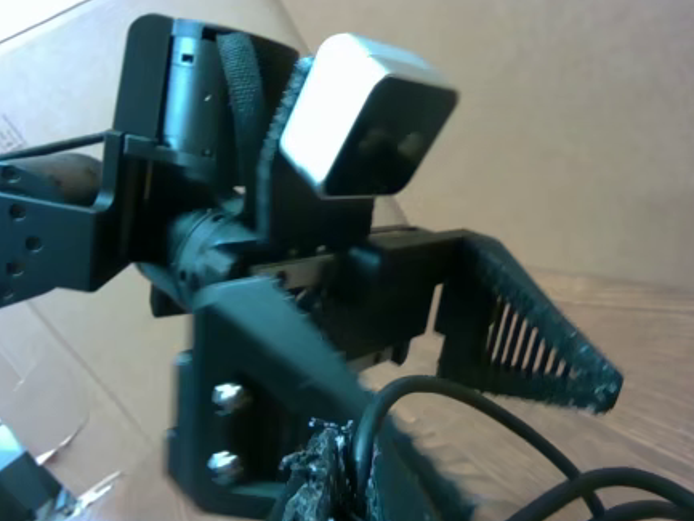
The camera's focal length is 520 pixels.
[request] If you measured straight from point (422,133) to point (332,239) with a ruler, what would you get? Use cm. Number only.
[reply] 5.2
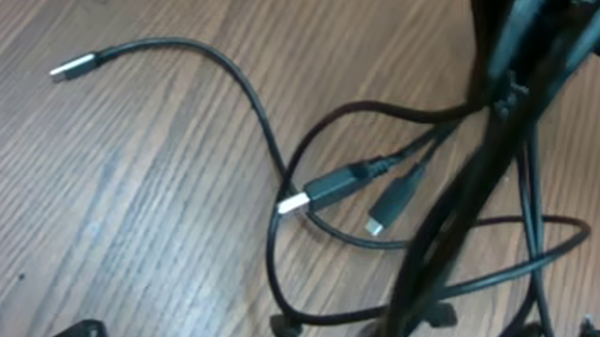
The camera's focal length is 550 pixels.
[request] If you measured straight from point (497,231) to point (215,332) with a ruler, what would you get? Use cm. Number only.
[reply] 22.6
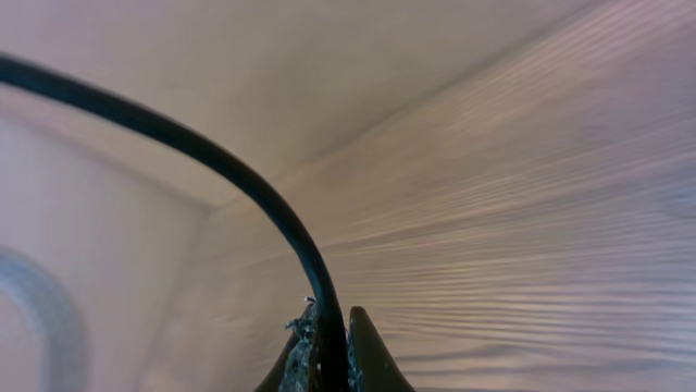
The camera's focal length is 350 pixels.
[request] If you measured straight from point (613,337) to point (370,346) with a ruler, what would you get? Use cm. Number only.
[reply] 17.6
